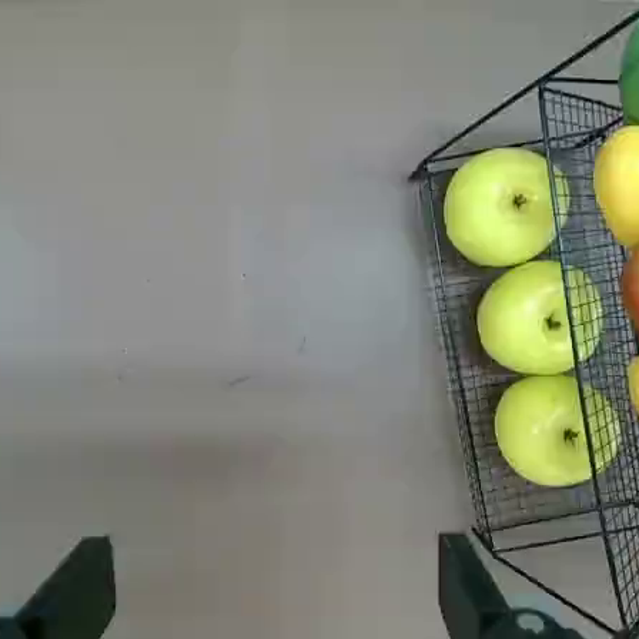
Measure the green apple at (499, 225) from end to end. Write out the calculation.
True size ≈ 10.3 cm
Endpoints: (491, 151), (504, 265)
Size in the image = sqrt((504 - 491)^2 + (265 - 151)^2) = 115 px
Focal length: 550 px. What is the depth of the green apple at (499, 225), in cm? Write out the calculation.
Depth = focal length * true size / size in the image = 550 * 10.3 / 115 = 49.3 cm
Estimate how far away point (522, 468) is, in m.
0.524
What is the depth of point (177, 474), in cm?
59.9
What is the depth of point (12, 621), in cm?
9.8
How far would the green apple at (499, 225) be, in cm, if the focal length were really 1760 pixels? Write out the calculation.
Depth = focal length * true size / size in the image = 1760 * 10.3 / 115 = 157.6 cm
